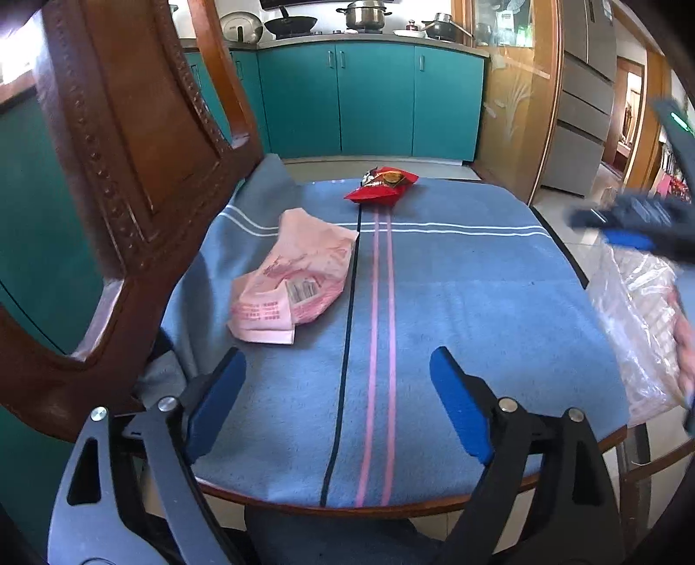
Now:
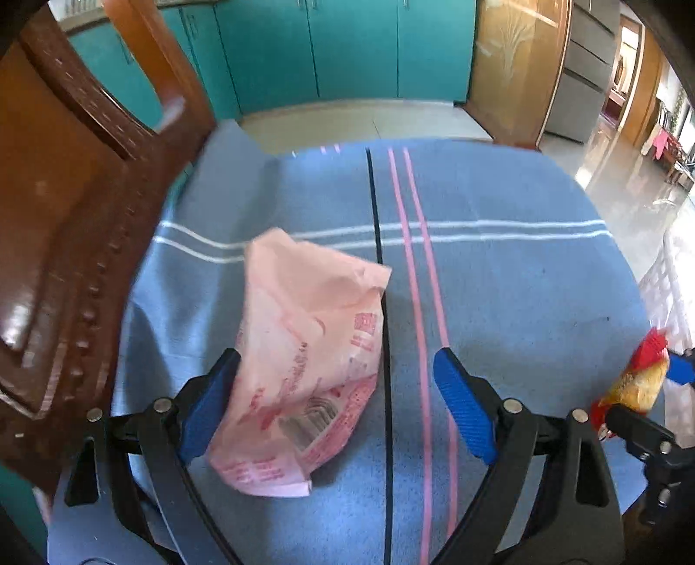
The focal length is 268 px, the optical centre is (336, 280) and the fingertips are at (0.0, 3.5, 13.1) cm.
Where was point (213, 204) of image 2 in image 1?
[258, 203]
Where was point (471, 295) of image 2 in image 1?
[413, 258]
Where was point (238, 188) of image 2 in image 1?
[274, 197]
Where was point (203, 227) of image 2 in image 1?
[250, 215]
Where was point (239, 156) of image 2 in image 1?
[277, 178]
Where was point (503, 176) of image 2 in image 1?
[455, 199]
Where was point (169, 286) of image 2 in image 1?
[224, 240]
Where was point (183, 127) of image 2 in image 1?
[246, 152]
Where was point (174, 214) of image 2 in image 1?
[234, 202]
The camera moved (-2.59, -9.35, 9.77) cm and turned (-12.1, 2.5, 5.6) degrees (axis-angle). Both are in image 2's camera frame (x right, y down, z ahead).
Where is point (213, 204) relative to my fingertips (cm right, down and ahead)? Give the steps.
Same point in image 1: (258, 203)
Lens distortion: large, but it has little effect on this depth
Corrected for the turn = (258, 203) rotated by (12.1, -2.5, -5.6) degrees = (227, 145)
Parallax in y = 145 − 204 = -59 px
Pixels from centre = 145 − 280 = -135 px
Depth = (focal length × move down − pixels from centre × move ahead) / parallax = (268 × (-9.35) − (-135) × 9.77) / (-59) = (-2505.8 − (-1318.95)) / (-59) = -1186.85 / (-59) = 20.1 cm
Right of the camera ≈ -10.3 cm
Down from the camera ≈ -6.4 cm
Offset = (right, down, depth) − fingertips = (-10.3, -6.4, 20.1) − (0.0, 3.5, 13.1) = (-10.3, -9.9, 7.0) cm
Is that point where the fingertips would close? no
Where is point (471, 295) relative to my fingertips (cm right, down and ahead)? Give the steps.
Same point in image 1: (413, 258)
Lens distortion: small
Corrected for the turn = (413, 258) rotated by (12.1, -2.5, -5.6) degrees = (398, 193)
Parallax in y = 193 − 295 = -102 px
Pixels from centre = 193 − 280 = -87 px
Depth = (focal length × move down − pixels from centre × move ahead) / parallax = (268 × (-9.35) − (-87) × 9.77) / (-102) = (-2505.8 − (-849.99)) / (-102) = -1655.81 / (-102) = 16.2 cm
Right of the camera ≈ 9.0 cm
Down from the camera ≈ 1.0 cm
Offset = (right, down, depth) − fingertips = (9.0, 1.0, 16.2) − (0.0, 3.5, 13.1) = (9.0, -2.5, 3.1) cm
Is that point where the fingertips would close? no
